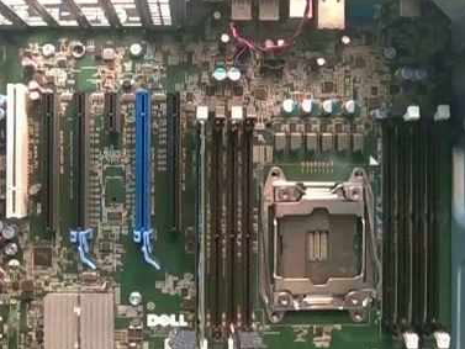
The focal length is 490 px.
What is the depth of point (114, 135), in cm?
32.4
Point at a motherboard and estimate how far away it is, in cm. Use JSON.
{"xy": [179, 181], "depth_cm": 32.0}
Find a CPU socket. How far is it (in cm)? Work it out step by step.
Pixel: (316, 225)
Edges: (317, 183), (317, 310)
Size in pixels = 310 − 183 = 127 px
Actual size ≈ 8.4 cm
Distance = focal length × actual size / size in pixels = 490 × 8.4 / 127 = 32.4 cm
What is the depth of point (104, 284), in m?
0.322
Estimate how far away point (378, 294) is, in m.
0.322
